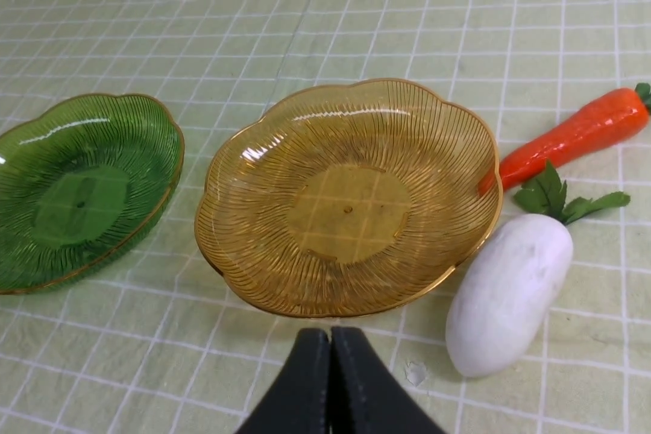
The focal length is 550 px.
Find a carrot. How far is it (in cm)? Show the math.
Location: (612, 118)
Edge pixels: (586, 104), (610, 146)
Span in the image = √((610 − 586)² + (146 − 104)²) = 48 px
True span ≈ 3.9 cm
Depth = focal length × true span / span in the image = 550 × 3.9 / 48 = 44.7 cm
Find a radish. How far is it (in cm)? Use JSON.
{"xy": [513, 281], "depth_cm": 35.6}
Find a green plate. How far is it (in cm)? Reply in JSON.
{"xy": [57, 202], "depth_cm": 57.1}
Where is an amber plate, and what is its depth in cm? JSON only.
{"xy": [344, 217], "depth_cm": 47.8}
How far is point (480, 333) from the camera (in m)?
0.348
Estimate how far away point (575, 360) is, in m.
0.365
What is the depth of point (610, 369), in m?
0.356
